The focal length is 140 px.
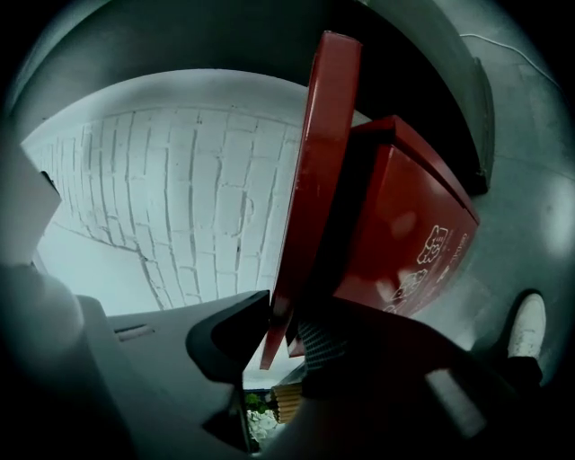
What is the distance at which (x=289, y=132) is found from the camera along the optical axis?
0.844 feet

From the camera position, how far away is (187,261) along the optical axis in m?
0.329

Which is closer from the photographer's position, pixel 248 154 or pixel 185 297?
pixel 248 154

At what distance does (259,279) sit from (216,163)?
0.342 m

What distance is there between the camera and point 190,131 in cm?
21.1

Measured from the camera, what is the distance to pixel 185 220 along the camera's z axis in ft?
0.937

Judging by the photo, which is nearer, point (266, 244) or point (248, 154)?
point (248, 154)

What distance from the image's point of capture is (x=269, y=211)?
0.324 m

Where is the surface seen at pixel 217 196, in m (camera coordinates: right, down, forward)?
(-0.158, -0.071, 0.283)

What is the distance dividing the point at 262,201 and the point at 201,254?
22.3 centimetres

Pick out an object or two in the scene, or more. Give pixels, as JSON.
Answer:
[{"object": "thin red lid", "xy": [314, 179]}]

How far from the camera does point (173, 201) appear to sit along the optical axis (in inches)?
10.29

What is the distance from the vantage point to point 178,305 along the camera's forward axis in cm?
39.0

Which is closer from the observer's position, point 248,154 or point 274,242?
point 248,154

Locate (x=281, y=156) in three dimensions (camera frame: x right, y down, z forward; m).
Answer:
(-0.014, -0.155, 0.277)

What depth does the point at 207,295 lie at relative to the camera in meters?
0.391

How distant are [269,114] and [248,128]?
2.14 inches

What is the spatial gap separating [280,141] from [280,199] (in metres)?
0.129
